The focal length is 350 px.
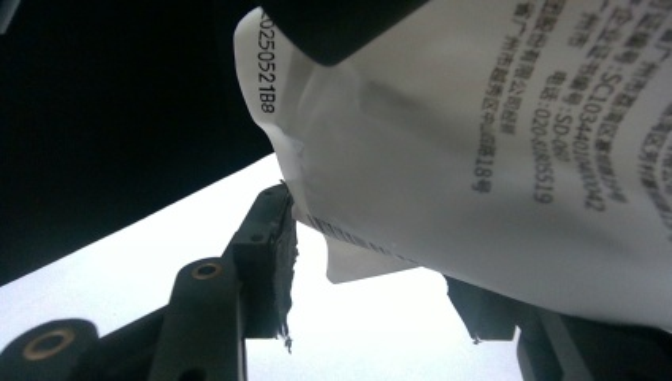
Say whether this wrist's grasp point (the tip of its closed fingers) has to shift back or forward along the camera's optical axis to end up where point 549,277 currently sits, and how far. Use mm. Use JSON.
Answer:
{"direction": "back", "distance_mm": 58}

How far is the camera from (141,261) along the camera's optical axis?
0.318 meters

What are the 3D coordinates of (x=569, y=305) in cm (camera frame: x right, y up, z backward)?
(3.8, -1.9, -5.6)

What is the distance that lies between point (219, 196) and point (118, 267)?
146mm

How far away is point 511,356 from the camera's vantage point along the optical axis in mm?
197

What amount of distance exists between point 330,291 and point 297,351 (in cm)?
5.6

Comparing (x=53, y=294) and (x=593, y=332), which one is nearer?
(x=593, y=332)

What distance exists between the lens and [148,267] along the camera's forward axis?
1.014ft

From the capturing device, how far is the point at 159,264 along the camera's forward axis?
31.2 cm

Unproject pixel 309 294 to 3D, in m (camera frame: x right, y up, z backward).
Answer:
(-0.019, -0.078, -0.258)

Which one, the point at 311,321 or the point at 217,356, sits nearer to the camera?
the point at 217,356

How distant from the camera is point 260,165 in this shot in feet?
1.697

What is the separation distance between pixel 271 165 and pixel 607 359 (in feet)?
1.596

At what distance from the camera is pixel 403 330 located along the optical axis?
0.721 feet

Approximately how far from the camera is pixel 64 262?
328 mm

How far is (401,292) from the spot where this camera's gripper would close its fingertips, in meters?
0.159

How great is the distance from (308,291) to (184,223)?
19.1cm

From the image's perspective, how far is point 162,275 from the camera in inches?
11.64

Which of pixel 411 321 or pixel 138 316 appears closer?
pixel 411 321

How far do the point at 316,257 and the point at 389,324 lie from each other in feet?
0.306

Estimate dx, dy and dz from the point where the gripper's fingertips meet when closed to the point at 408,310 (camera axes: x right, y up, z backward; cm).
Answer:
(4.1, -7.6, -12.3)

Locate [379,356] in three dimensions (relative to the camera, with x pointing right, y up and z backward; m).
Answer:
(0.026, -0.099, -0.205)

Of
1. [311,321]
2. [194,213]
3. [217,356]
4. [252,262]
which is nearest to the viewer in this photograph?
[217,356]

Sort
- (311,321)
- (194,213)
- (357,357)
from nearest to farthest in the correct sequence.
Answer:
(357,357)
(311,321)
(194,213)

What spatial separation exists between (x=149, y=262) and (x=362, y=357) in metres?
0.219

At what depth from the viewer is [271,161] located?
53.2cm

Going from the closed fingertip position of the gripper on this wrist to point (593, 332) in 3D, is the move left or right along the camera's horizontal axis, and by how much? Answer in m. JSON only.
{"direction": "right", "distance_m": 0.031}
